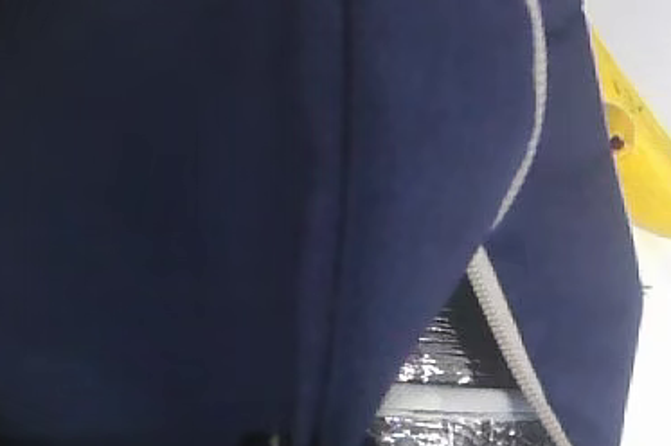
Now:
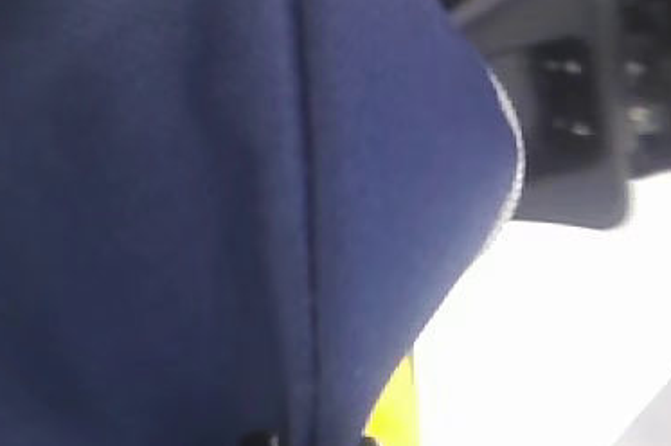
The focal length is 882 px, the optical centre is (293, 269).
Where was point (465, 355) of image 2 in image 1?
out of view
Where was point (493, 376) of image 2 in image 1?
out of view
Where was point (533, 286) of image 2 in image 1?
out of view
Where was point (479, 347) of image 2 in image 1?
out of view
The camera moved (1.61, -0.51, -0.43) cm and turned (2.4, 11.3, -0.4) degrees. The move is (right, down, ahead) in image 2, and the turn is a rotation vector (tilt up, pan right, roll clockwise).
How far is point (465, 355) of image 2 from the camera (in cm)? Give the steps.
In image 1: out of view, so can't triangulate
Depth by eye: about 50.6 cm
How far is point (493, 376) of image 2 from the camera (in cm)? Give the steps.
In image 1: out of view, so can't triangulate
Depth by eye: about 52.0 cm
